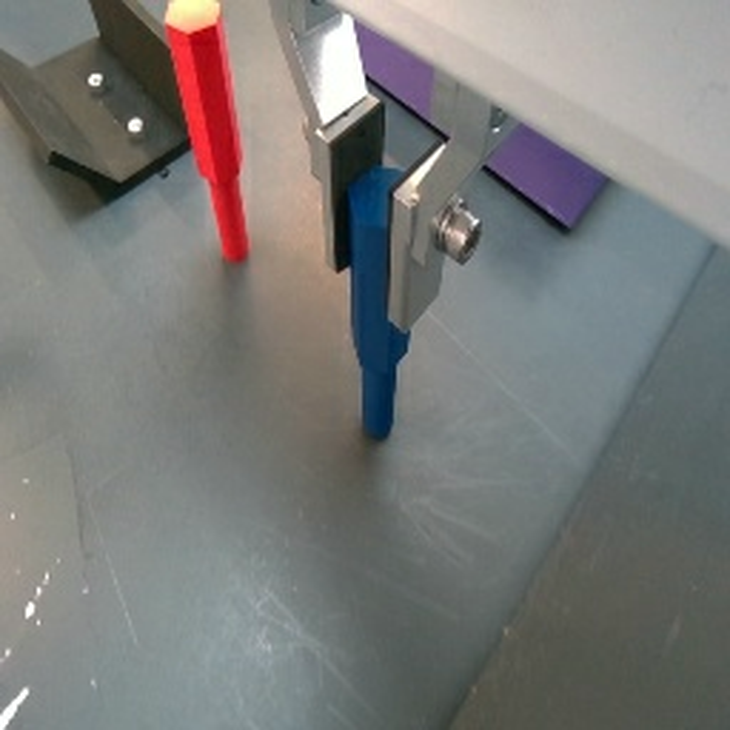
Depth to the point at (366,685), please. 0.169 metres
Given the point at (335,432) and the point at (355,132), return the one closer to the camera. the point at (355,132)
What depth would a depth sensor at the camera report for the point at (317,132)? 0.130 metres
